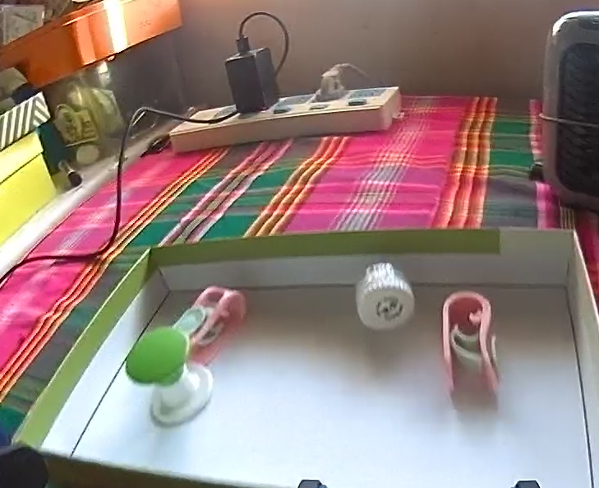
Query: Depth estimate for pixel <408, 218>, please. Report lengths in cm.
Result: 32.4
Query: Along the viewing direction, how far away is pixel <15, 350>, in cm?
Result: 32.3
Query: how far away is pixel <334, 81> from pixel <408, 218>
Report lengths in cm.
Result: 25.3
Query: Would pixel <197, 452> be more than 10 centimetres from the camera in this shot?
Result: Yep.
